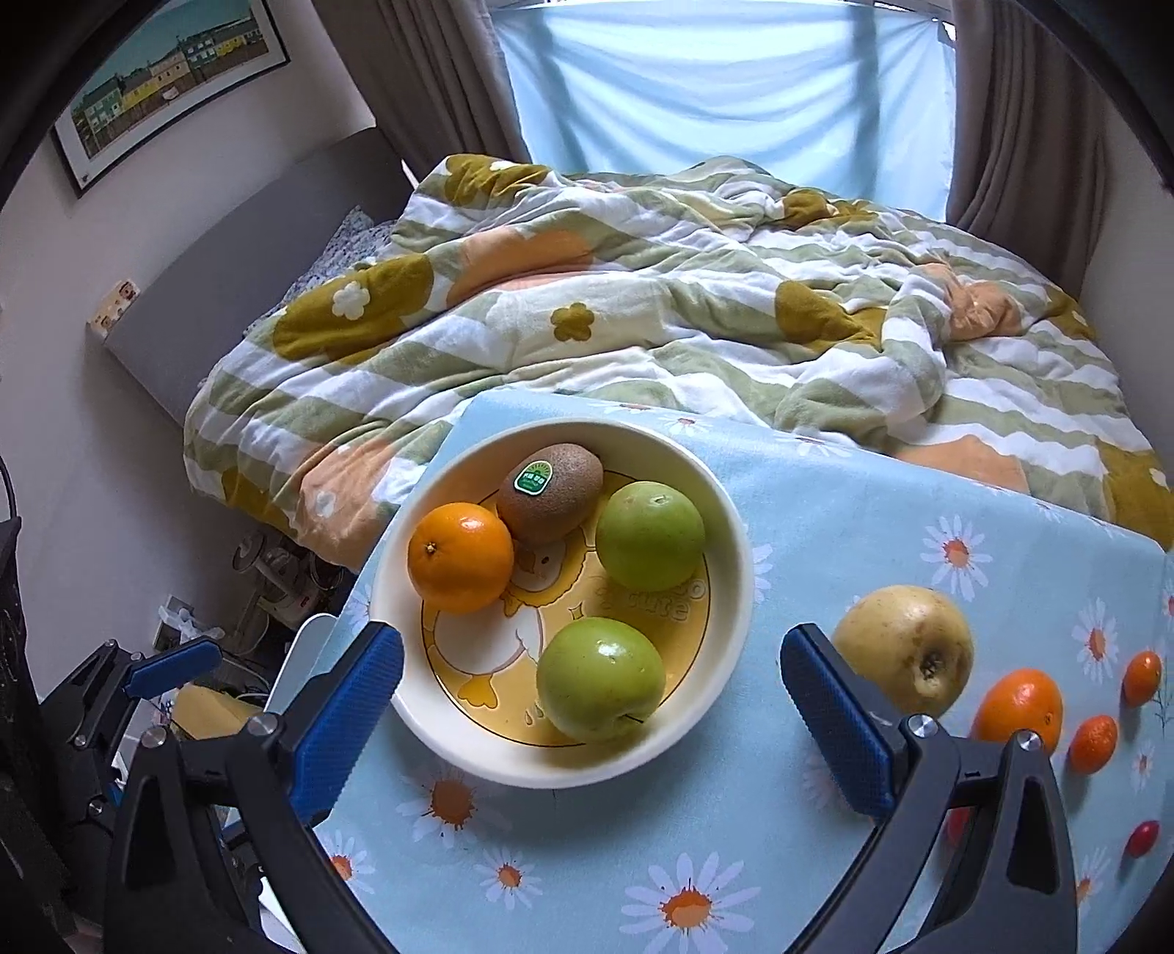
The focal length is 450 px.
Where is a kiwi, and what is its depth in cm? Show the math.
Pixel: (548, 494)
Edge pixels: (506, 524), (598, 459)
Size in the image = √((598 − 506)² + (524 − 459)²) = 113 px
True size ≈ 6.1 cm
Depth = focal length × true size / size in the image = 450 × 6.1 / 113 = 24.3 cm
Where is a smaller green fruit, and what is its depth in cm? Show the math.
Pixel: (650, 531)
Edge pixels: (650, 481), (650, 591)
Size in the image = 591 − 481 = 110 px
True size ≈ 5.1 cm
Depth = focal length × true size / size in the image = 450 × 5.1 / 110 = 20.9 cm
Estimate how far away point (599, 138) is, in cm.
107.0
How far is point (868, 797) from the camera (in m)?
0.061
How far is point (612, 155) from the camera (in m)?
1.110
